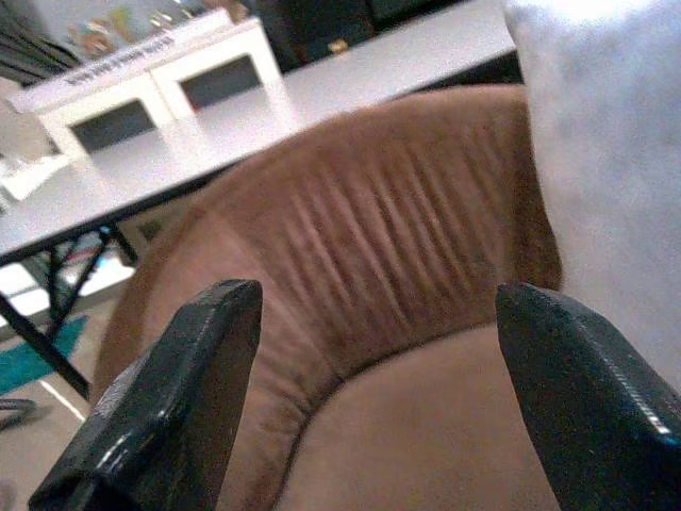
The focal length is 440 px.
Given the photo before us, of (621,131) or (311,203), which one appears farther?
(311,203)

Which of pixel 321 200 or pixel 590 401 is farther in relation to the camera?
pixel 321 200

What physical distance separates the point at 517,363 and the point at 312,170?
0.58m

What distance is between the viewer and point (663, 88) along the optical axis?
221 millimetres

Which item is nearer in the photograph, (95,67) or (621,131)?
(621,131)

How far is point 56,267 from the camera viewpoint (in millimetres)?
901

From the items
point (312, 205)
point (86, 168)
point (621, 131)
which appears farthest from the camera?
point (86, 168)

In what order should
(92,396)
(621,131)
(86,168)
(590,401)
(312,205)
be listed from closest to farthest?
1. (590,401)
2. (621,131)
3. (92,396)
4. (312,205)
5. (86,168)

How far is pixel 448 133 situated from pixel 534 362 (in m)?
0.59

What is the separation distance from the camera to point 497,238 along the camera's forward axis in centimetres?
63.8

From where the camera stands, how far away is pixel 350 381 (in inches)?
27.28

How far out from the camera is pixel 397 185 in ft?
2.10

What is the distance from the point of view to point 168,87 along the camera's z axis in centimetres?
119.6

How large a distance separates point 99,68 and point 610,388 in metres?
1.38

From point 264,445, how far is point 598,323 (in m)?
0.57

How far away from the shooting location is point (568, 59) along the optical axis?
0.26 m

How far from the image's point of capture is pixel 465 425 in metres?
0.56

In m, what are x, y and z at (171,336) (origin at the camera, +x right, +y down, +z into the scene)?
(-0.029, 0.013, 0.071)

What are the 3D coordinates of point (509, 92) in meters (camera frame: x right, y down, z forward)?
(0.236, -0.237, 0.624)

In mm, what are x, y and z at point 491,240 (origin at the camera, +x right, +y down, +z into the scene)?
(215, -23, 641)

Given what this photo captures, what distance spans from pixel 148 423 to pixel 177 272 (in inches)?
21.46

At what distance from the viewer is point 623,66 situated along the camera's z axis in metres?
0.23

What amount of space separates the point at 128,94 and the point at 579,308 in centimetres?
135.3
